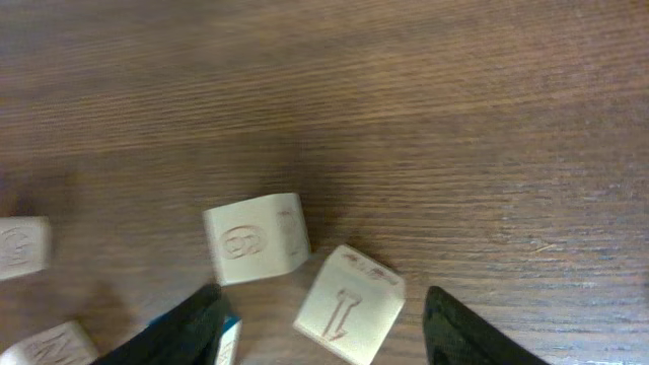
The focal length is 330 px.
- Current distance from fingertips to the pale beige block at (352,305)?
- About 2.8 centimeters.
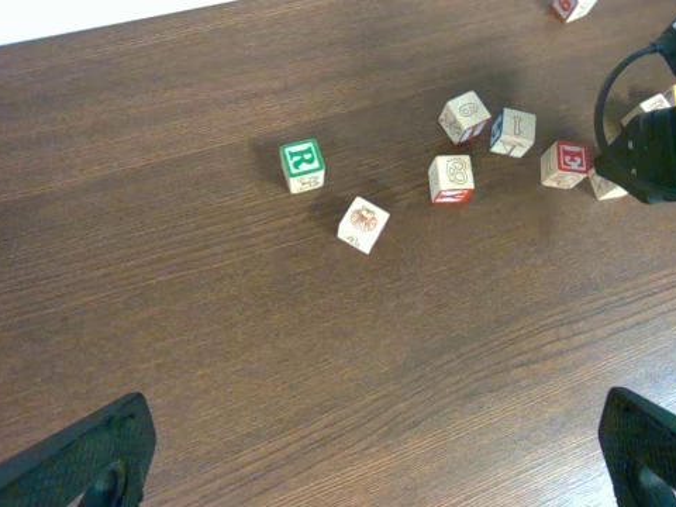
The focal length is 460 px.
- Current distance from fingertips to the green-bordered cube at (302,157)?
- About 30.0 centimeters.
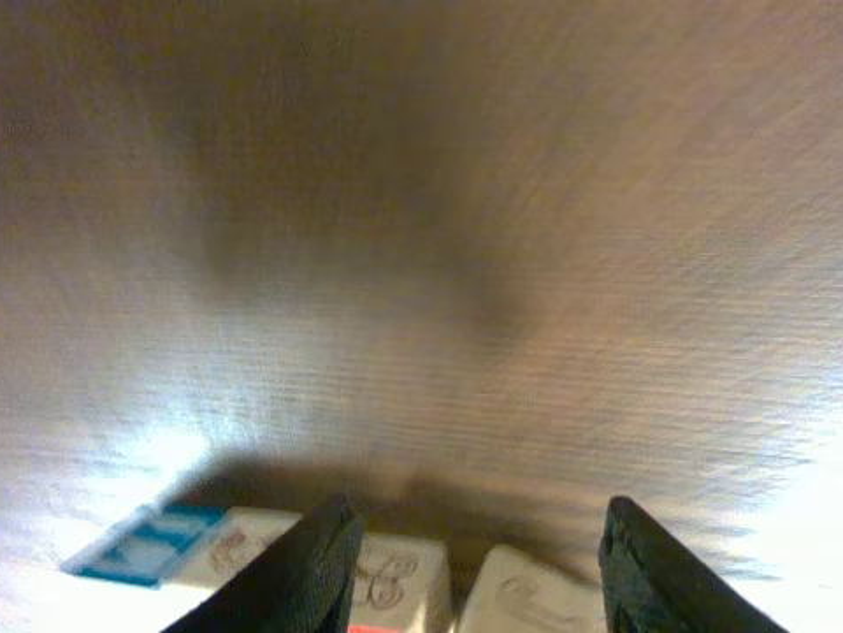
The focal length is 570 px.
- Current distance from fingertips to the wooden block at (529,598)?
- About 5.5 centimeters.
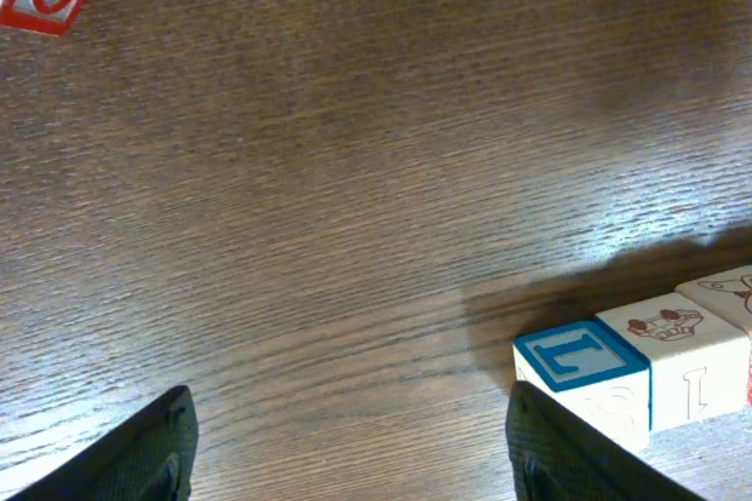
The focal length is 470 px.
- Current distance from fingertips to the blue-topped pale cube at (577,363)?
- About 8.6 centimeters.
